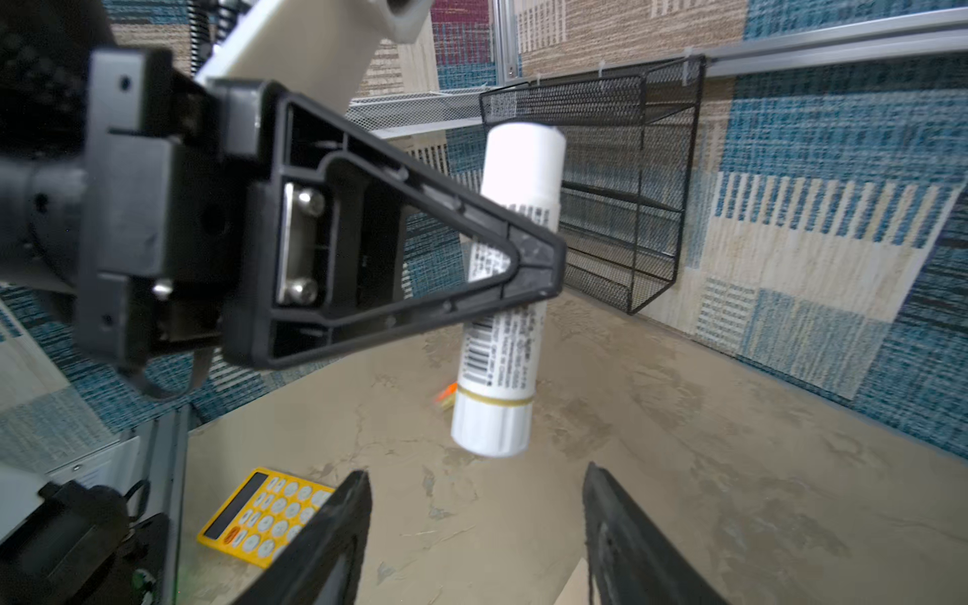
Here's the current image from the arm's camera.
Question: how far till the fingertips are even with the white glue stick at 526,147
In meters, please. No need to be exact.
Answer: ~0.04 m

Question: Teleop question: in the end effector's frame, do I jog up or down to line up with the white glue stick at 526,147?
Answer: up

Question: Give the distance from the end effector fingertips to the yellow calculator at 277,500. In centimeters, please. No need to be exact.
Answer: ~42 cm

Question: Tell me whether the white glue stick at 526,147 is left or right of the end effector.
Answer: right

